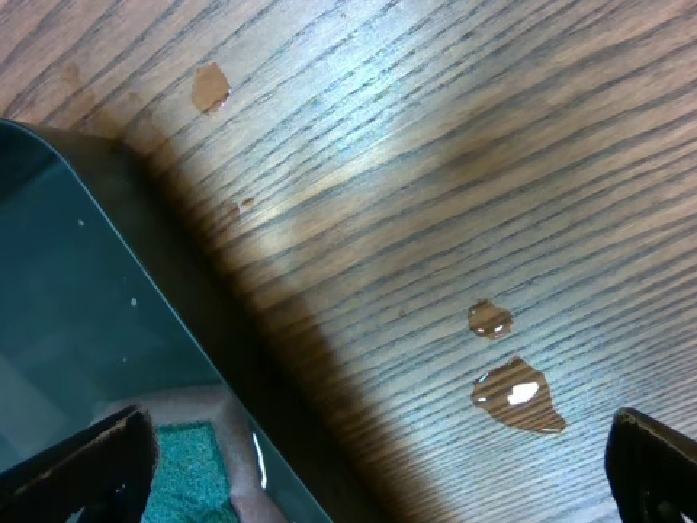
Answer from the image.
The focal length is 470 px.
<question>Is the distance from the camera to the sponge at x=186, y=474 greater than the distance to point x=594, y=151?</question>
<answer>Yes.</answer>
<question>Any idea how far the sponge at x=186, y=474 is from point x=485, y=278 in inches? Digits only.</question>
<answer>4.9</answer>
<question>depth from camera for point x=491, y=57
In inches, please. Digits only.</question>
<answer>5.5</answer>
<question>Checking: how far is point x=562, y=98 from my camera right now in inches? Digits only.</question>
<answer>5.5</answer>
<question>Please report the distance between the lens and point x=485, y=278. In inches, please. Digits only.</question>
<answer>6.3</answer>
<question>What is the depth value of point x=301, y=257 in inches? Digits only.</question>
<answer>6.6</answer>
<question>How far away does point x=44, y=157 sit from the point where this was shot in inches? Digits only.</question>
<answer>6.3</answer>
